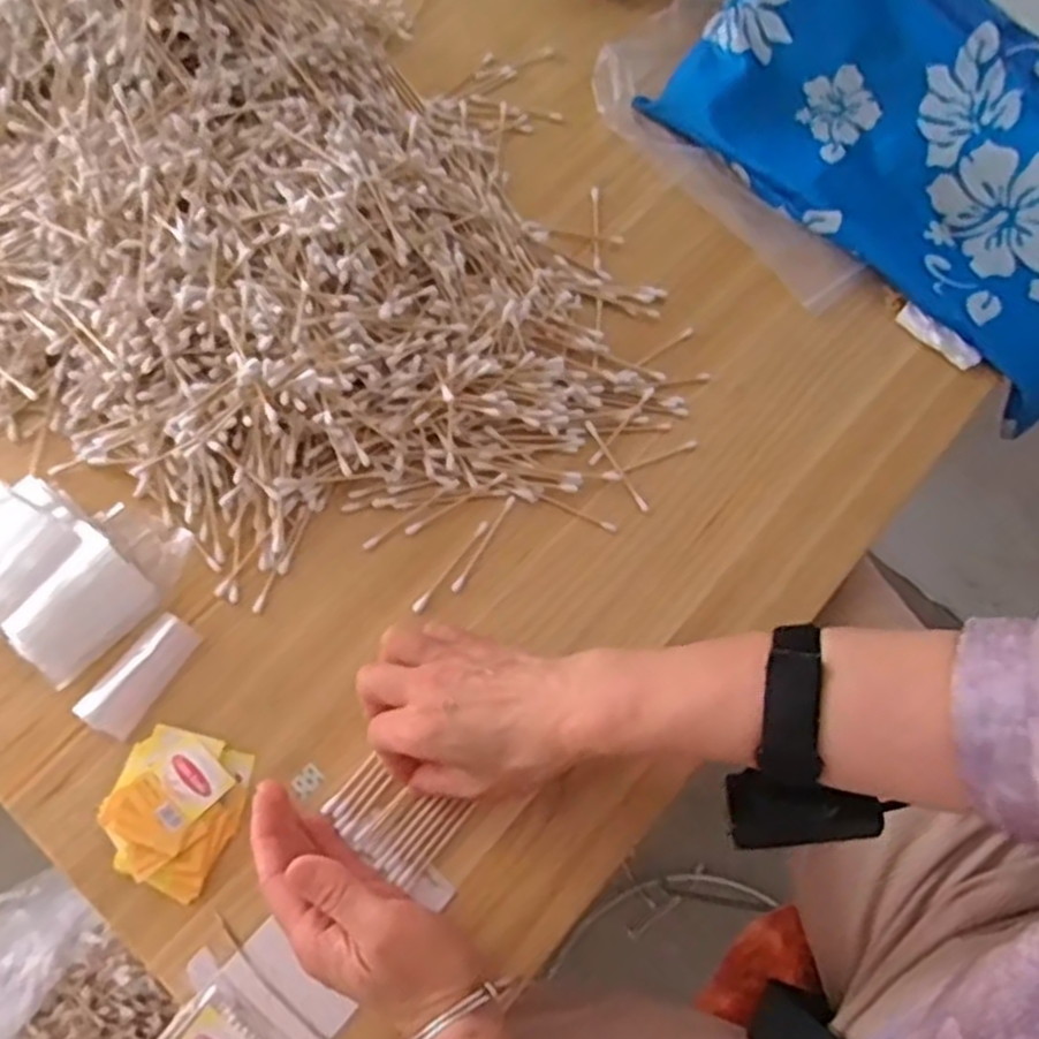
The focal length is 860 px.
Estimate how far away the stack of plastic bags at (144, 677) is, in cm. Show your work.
Opposite edges: (191, 627), (92, 729)
Actual size ≈ 7.5 cm
Size in pixels = √((191 - 92)² + (729 - 627)²) = 142 px
Depth = focal length × actual size / size in pixels = 860 × 7.5 / 142 = 45.4 cm
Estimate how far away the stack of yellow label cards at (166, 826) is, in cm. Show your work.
Opposite edges: (214, 738), (134, 881)
Actual size ≈ 8.3 cm
Size in pixels = √((214 - 134)² + (881 - 738)²) = 164 px
Depth = focal length × actual size / size in pixels = 860 × 8.3 / 164 = 43.5 cm
